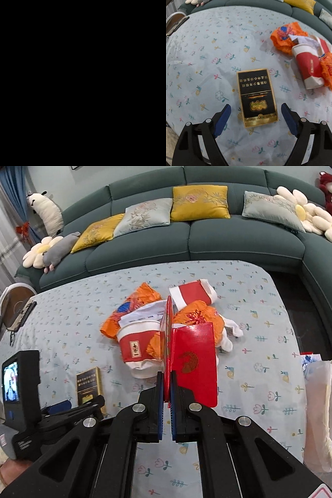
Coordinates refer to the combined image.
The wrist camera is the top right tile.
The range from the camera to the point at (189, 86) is 0.136 metres.
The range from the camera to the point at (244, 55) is 0.157 metres.
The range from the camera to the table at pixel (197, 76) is 0.142 metres.
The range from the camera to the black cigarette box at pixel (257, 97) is 0.118 metres.
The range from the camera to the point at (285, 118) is 0.092 metres.
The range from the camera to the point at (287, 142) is 0.103 metres.
